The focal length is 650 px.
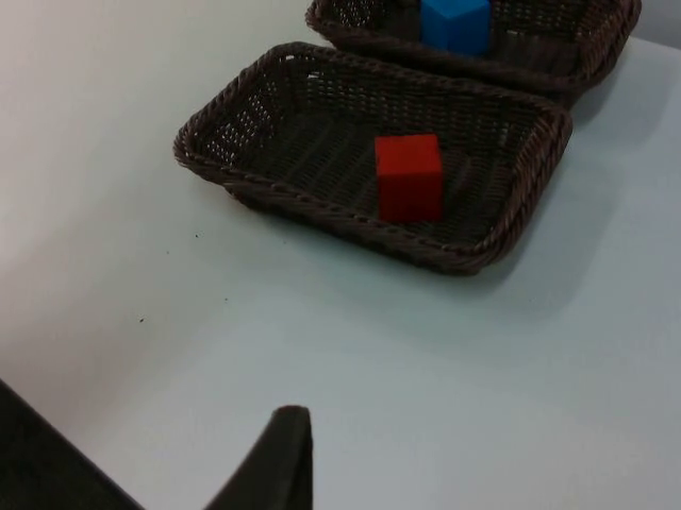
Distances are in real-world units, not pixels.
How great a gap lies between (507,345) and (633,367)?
82mm

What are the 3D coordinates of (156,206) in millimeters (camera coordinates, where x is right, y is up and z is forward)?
(-162, 60, 580)

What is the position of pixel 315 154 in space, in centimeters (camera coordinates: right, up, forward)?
(-2.2, 10.8, 58.8)

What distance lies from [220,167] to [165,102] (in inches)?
8.55

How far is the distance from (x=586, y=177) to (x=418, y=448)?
29.6cm

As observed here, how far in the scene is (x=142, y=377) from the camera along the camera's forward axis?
462 millimetres

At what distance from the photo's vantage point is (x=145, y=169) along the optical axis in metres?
0.616

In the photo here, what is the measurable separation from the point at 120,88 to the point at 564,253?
1.619 feet

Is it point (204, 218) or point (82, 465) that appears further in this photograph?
point (204, 218)

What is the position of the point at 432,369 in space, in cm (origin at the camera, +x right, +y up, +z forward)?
(6.5, -6.7, 45.0)

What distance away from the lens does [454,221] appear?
520mm

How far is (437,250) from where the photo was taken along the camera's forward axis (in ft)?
1.459

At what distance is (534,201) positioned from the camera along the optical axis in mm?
471

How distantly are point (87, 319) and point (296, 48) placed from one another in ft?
1.029

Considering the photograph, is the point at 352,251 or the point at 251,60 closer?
the point at 352,251

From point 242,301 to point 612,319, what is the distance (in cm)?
27.2

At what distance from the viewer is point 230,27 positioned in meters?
0.778

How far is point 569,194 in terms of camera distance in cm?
55.2

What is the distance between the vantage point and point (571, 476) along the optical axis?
0.393m

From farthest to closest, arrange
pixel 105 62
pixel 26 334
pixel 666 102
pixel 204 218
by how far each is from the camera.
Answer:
pixel 105 62 → pixel 666 102 → pixel 204 218 → pixel 26 334

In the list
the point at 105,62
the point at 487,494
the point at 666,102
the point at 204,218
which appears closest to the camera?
the point at 487,494

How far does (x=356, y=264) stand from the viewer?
0.518 meters

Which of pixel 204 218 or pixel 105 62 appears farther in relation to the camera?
pixel 105 62
